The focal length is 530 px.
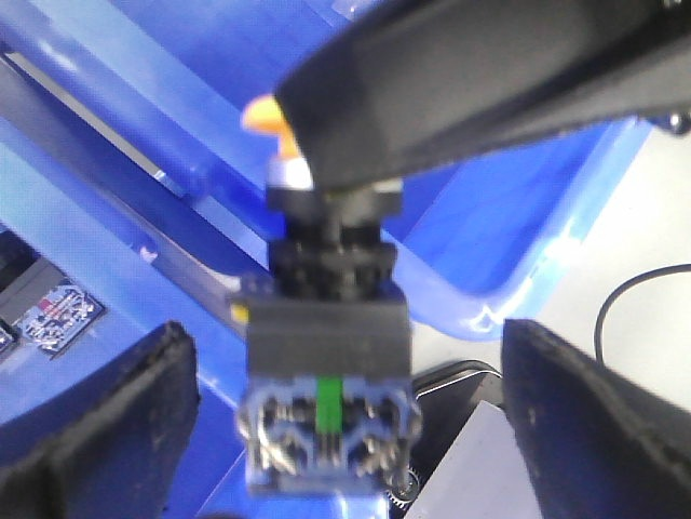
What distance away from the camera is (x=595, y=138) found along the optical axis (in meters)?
0.200

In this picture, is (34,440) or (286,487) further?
(286,487)

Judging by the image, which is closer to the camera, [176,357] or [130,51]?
[176,357]

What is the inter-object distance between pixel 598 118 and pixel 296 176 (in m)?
0.052

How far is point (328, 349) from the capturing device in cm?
10.2

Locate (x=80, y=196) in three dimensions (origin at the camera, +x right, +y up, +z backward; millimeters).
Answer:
(-76, 11, -152)

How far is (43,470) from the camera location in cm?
6.4

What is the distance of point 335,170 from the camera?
88 millimetres

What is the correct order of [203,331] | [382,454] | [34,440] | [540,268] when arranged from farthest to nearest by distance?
[540,268]
[203,331]
[382,454]
[34,440]

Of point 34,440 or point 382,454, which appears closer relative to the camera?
point 34,440

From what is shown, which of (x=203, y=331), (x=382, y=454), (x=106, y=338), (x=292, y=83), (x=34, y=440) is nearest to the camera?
(x=34, y=440)

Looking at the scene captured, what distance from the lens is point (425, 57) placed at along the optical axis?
0.265ft

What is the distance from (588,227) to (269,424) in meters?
0.135

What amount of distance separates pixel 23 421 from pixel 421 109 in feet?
0.234

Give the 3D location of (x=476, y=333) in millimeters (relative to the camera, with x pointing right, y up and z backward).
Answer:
(41, -31, -169)

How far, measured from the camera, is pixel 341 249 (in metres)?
0.103

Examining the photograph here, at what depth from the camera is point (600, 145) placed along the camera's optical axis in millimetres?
194

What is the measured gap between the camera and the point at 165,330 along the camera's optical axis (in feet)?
0.334

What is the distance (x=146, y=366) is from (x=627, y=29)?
93 millimetres

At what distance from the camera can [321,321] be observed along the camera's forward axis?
10.2cm

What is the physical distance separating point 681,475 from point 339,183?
61mm

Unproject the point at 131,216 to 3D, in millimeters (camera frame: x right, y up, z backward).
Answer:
(-70, 6, -173)
